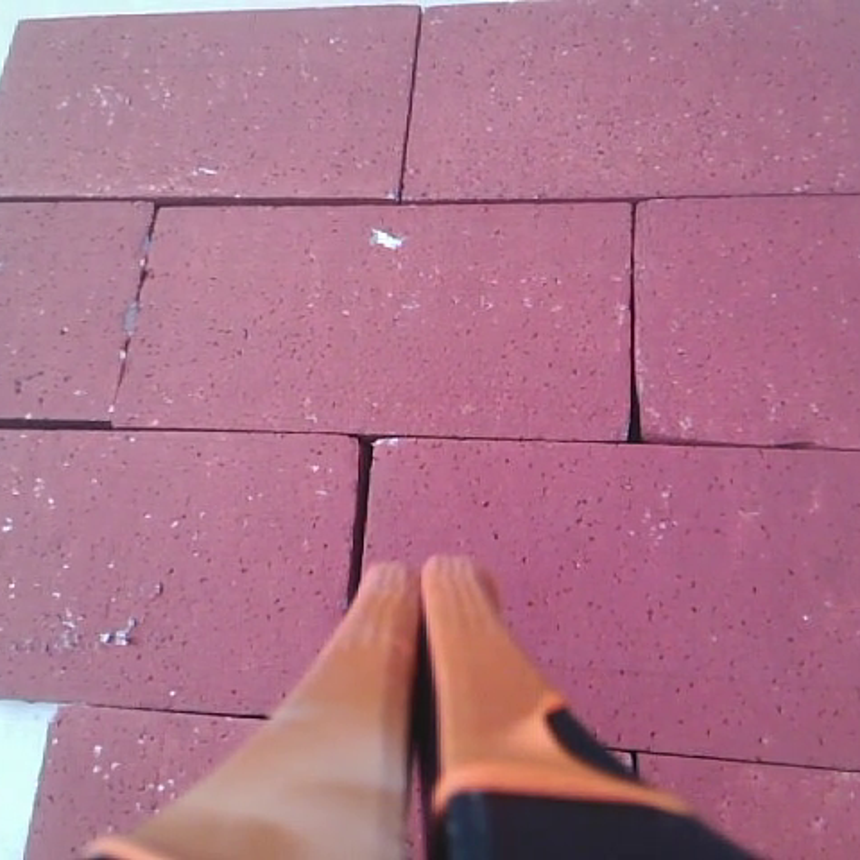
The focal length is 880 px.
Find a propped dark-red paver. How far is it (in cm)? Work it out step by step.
Pixel: (99, 568)
Opposite edges: (102, 702), (110, 432)
Size in the image = √((110 - 102)² + (702 - 432)²) = 270 px
Physical size ≈ 12.0 cm
Distance from the camera = focal length · physical size / size in the image = 880 · 12.0 / 270 = 39.1 cm
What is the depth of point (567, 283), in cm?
40.6
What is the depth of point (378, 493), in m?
0.39
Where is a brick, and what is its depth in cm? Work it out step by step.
Pixel: (744, 604)
Opposite edges: (674, 750), (684, 448)
Size in the image = √((684 - 674)² + (750 - 448)²) = 302 px
Physical size ≈ 11.8 cm
Distance from the camera = focal length · physical size / size in the image = 880 · 11.8 / 302 = 34.4 cm
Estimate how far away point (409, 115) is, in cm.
45.2
